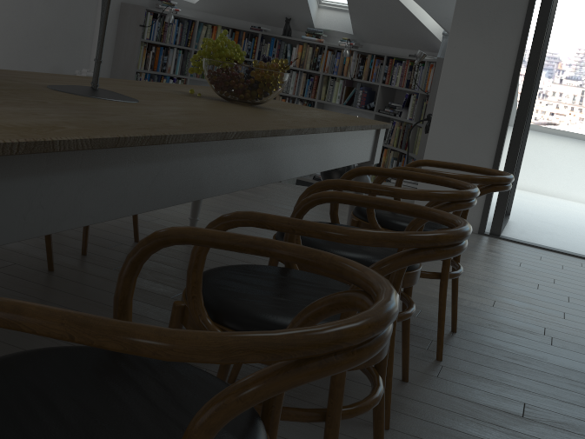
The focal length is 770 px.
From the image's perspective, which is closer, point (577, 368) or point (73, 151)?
point (73, 151)

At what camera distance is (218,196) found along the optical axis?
540cm

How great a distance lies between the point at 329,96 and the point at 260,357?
9.96 metres

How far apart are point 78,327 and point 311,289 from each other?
1053mm

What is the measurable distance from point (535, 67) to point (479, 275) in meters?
1.94

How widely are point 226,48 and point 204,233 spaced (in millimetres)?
1933

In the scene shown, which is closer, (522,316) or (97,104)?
(97,104)

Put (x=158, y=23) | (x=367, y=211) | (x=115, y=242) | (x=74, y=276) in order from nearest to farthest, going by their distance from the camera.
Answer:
1. (x=367, y=211)
2. (x=74, y=276)
3. (x=115, y=242)
4. (x=158, y=23)

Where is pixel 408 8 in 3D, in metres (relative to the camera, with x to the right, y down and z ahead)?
(1.38, -2.53, 9.07)

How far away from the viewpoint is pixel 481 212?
5.82 meters

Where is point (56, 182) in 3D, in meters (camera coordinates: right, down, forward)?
(-0.42, -0.07, 1.39)

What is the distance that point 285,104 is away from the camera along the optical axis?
12.1ft

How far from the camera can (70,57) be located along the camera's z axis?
29.5 feet

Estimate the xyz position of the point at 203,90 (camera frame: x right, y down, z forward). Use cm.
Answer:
(-41, -60, 357)

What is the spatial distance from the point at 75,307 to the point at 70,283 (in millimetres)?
262

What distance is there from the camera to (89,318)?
30.8 inches

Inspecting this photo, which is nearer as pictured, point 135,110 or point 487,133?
point 135,110

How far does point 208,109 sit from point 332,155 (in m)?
0.71

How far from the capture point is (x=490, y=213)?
7015 millimetres

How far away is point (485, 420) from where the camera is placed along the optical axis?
2483mm

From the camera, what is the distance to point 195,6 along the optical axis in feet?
33.8

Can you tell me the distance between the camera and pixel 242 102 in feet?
9.92

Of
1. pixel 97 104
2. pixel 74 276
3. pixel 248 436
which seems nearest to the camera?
pixel 248 436
